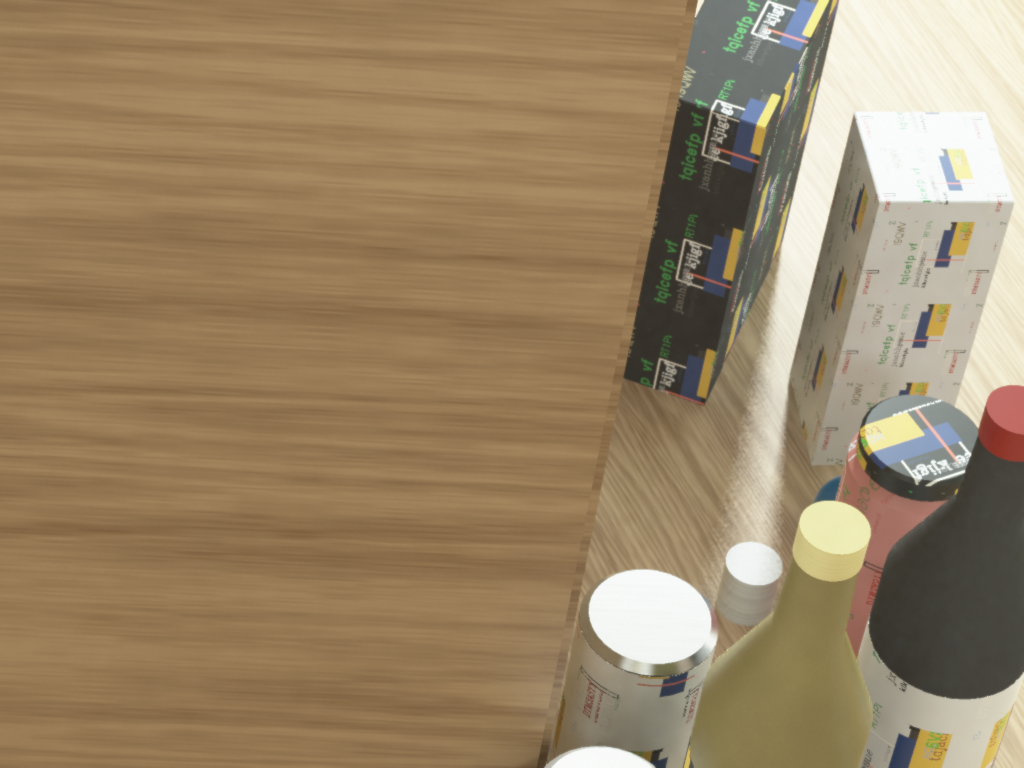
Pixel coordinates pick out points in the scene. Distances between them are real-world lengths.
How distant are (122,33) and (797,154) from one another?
73.1 centimetres

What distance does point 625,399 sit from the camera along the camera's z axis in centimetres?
197.1

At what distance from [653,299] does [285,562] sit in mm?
442

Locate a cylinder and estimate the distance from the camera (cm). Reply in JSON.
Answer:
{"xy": [749, 583], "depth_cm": 184.4}

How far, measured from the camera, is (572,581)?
1.56 metres

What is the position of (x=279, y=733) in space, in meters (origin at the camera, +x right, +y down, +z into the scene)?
(-0.105, 0.157, 1.629)

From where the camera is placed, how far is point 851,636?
5.979ft

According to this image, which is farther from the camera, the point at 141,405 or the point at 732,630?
the point at 732,630

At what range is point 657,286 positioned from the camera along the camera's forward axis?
6.325 feet

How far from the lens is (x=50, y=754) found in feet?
5.36

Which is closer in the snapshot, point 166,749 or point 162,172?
point 162,172

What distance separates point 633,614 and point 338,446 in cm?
25.3

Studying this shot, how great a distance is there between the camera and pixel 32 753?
1631 mm

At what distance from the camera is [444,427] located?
1.49 metres

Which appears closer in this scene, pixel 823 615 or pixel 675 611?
pixel 823 615

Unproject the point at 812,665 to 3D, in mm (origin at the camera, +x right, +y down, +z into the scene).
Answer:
(128, 120, 1542)

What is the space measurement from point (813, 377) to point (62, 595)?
0.54 m

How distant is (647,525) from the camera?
1907 millimetres
